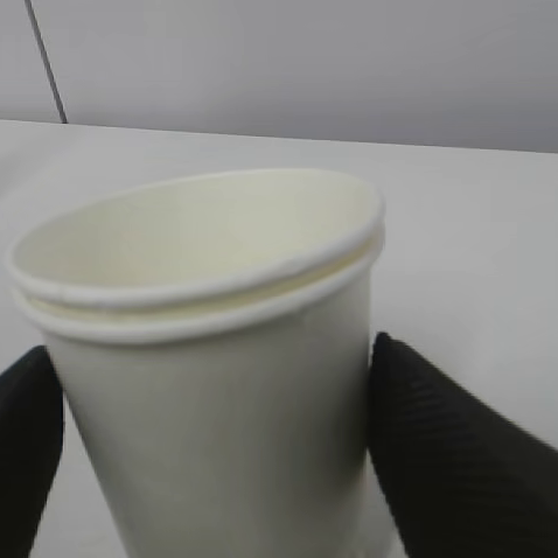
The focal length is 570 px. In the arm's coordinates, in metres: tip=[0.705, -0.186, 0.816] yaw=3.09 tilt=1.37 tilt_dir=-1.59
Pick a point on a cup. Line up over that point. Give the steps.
Cup: at (190, 382)
Going straight down, the gripper lands at: (246, 528)
Offset right in the image ≈ -0.001 m
Offset up in the image ≈ -0.024 m (as if seen from straight overhead; perspective puts the point's pixel above the landing spot)
Image right, in the arm's axes = (cos(yaw), sin(yaw)) = (cos(3.09), sin(3.09)) = (-0.999, 0.052)
Image up, in the arm's axes = (-sin(yaw), cos(yaw)) = (-0.052, -0.999)
Move = offset right × image right + offset up × image up = -0.001 × (-0.999, 0.052) + (-0.024) × (-0.052, -0.999) = (0.002, 0.024) m
Goal = tip + move = (0.705, -0.186) + (0.002, 0.024) = (0.707, -0.162) m
Distance to move = √(0.002² + 0.024²) = 0.024 m
Lined up before the move (within 0.02 m)? 0.024 ≥ 0.02, so no
